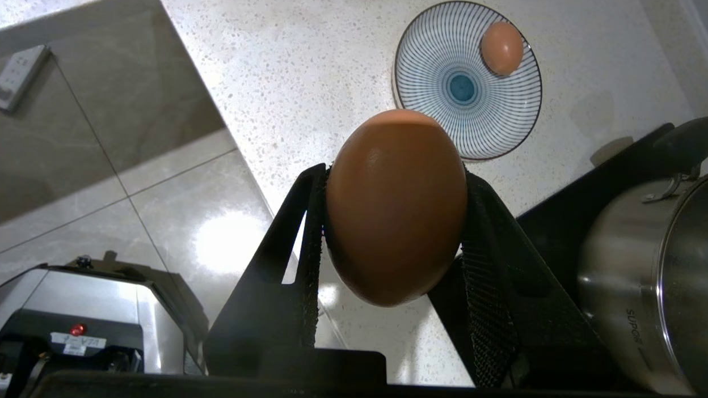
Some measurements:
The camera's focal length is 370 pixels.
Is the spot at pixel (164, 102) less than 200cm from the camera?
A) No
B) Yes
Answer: B)
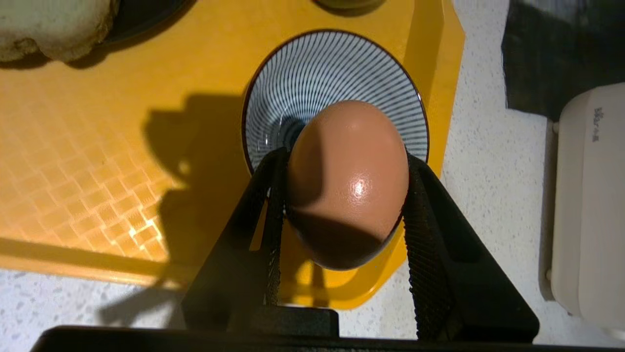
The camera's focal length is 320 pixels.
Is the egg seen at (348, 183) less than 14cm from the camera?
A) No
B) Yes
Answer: B)
